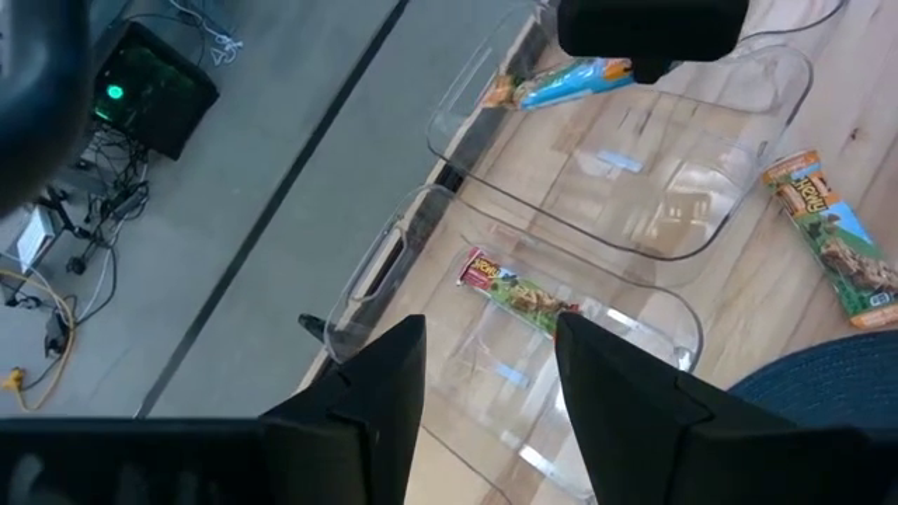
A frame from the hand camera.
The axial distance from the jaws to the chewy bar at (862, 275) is 19.7cm.
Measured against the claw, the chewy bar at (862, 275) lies right.
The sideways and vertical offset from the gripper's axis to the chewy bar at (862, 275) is 27.7cm right and 6.4cm down.
